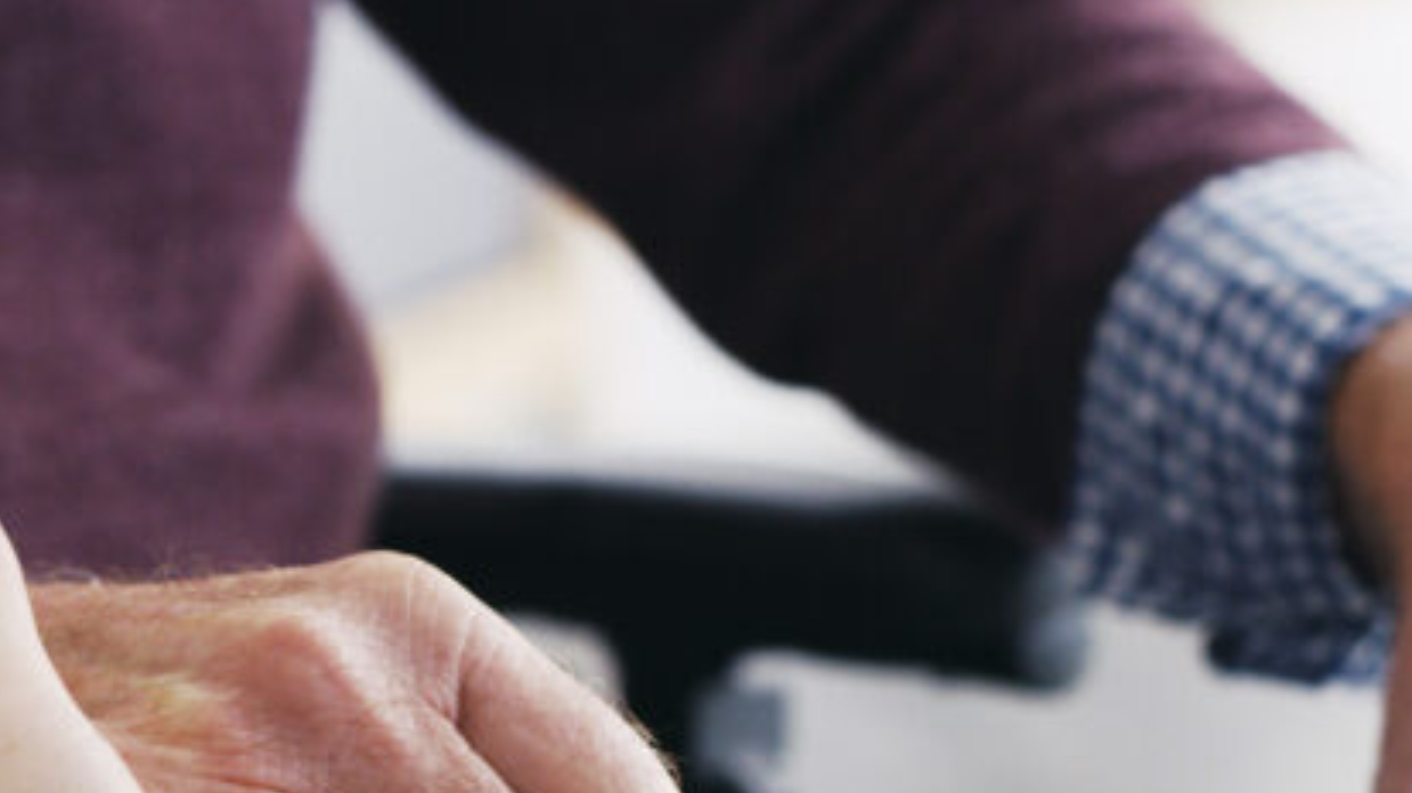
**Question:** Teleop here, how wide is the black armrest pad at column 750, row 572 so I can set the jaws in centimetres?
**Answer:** 4.7 cm.

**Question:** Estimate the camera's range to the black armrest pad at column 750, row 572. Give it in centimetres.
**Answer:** 115.4 cm.

